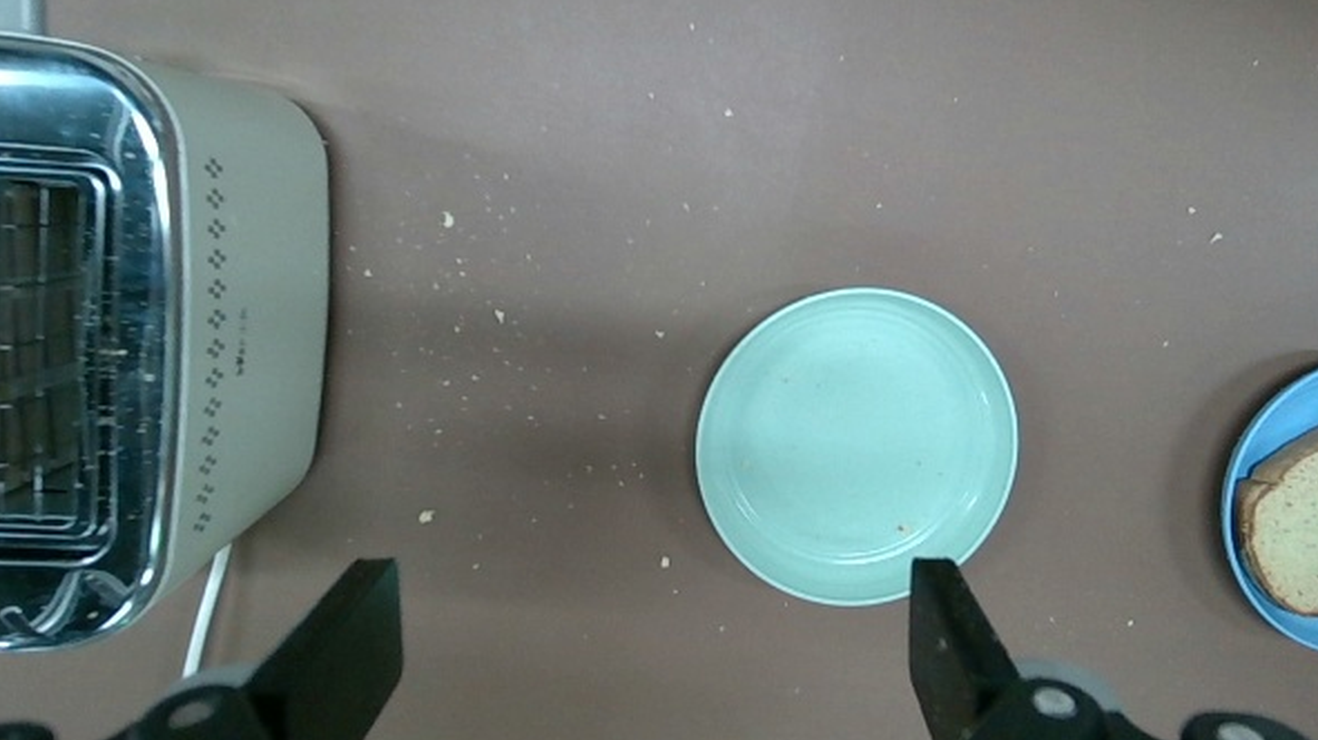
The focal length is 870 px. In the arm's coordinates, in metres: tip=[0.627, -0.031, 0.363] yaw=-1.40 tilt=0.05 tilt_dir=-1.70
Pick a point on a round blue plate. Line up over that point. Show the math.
Round blue plate: at (855, 446)
Where the gripper would land: (667, 290)
Gap right in the image ≈ 0.115 m
Gap up in the image ≈ -0.101 m
Image right, in the arm's axes = (cos(yaw), sin(yaw)) = (cos(-1.40), sin(-1.40)) = (0.170, -0.985)
Image up, in the arm's axes = (-sin(yaw), cos(yaw)) = (0.985, 0.170)
Move = gap right × image right + gap up × image up = 0.115 × (0.170, -0.985) + (-0.101) × (0.985, 0.170) = (-0.080, -0.130) m
New position = tip + move = (0.627, -0.031) + (-0.080, -0.130) = (0.547, -0.161) m
Distance to move = √((-0.080)² + (-0.130)²) = 0.153 m
Lined up to begin with (within 0.02 m)? 0.153 ≥ 0.02, so no
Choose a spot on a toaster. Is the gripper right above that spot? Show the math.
Toaster: at (157, 190)
Where the gripper would land: (667, 290)
Gap right in the image ≈ -0.198 m
Gap up in the image ≈ 0.072 m
Image right, in the arm's axes = (cos(yaw), sin(yaw)) = (cos(-1.40), sin(-1.40)) = (0.170, -0.985)
Image up, in the arm's axes = (-sin(yaw), cos(yaw)) = (0.985, 0.170)
Move = gap right × image right + gap up × image up = -0.198 × (0.170, -0.985) + 0.072 × (0.985, 0.170) = (0.037, 0.207) m
New position = tip + move = (0.627, -0.031) + (0.037, 0.207) = (0.664, 0.176) m
Distance to move = √(0.037² + 0.207²) = 0.210 m
Lined up (within 0.02 m)? 0.210 ≥ 0.02, so no
